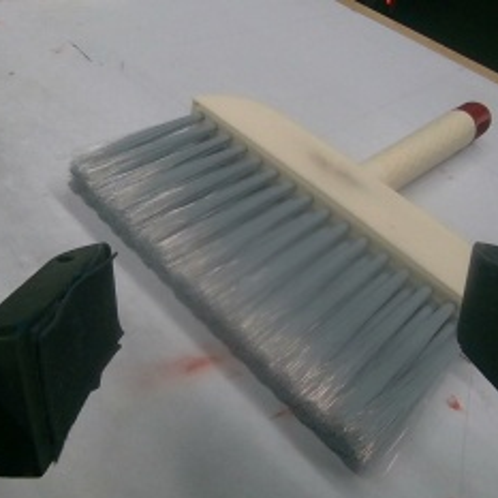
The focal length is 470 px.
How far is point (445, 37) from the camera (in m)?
1.69
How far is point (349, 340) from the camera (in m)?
0.15
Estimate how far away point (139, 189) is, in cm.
17.4
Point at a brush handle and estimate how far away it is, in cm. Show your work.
Position in the image: (449, 133)
Edges: (420, 129), (440, 162)
Span in the image = √((440 - 420)² + (162 - 129)²) = 39 px
Real span ≈ 2.1 cm
Depth = focal length · real span / span in the image = 470 · 2.1 / 39 = 25.3 cm
